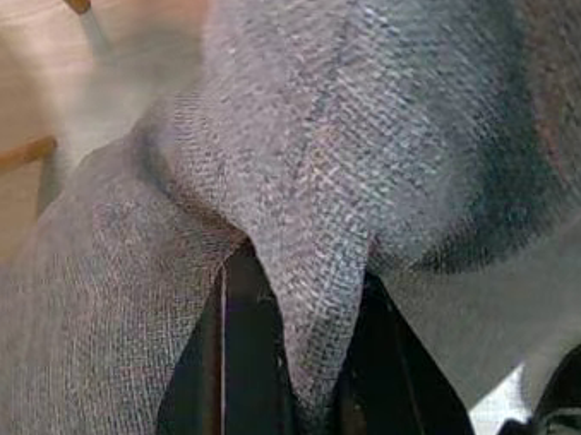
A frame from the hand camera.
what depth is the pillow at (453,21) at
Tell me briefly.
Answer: Around 6.3 centimeters.
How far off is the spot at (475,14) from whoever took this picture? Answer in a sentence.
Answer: That's 6.3 centimeters.
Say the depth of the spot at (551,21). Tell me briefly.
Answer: Around 6.4 centimeters.
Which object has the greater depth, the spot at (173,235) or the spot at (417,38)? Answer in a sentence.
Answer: The farther one is the spot at (173,235).
